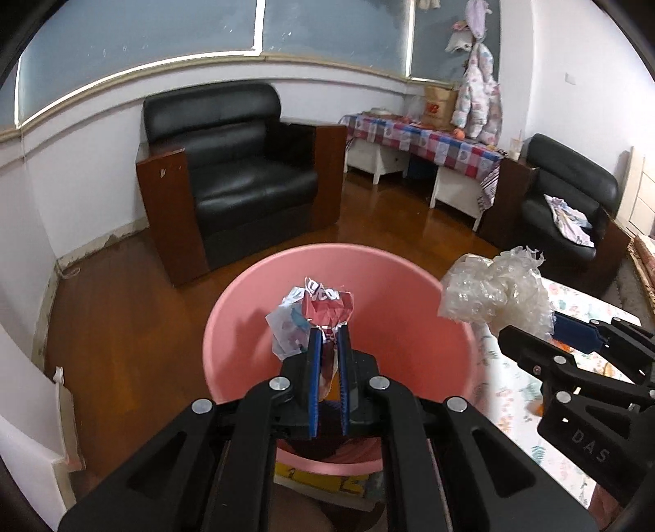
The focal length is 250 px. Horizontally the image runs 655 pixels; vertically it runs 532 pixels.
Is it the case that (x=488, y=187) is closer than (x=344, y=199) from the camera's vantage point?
Yes

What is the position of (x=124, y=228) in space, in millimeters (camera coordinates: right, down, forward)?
(-1289, -259, 1192)

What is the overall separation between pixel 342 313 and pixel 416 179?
2.294 m

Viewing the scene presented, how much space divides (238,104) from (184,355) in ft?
4.154

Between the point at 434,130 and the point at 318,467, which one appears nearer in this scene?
the point at 318,467

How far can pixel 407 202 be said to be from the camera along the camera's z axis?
1.706 meters

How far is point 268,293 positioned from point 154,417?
0.655 meters

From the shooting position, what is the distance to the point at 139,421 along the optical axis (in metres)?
0.485

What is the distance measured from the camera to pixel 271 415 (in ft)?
0.214

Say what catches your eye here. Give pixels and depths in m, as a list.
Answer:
- pink bin [389, 287]: 0.282 m
- black armchair [245, 164]: 1.112 m
- white desk [430, 139]: 1.376 m
- brown wooden floor [123, 327]: 0.728 m

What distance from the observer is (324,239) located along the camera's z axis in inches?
49.69

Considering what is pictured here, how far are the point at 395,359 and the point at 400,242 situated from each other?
3.449ft

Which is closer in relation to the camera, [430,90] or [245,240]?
[245,240]

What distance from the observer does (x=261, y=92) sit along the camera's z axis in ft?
3.852

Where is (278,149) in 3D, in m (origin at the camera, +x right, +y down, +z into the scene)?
(-0.261, -0.627, 1.201)

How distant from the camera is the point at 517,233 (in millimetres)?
1130

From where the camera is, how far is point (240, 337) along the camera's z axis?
225mm

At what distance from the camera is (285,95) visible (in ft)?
4.662
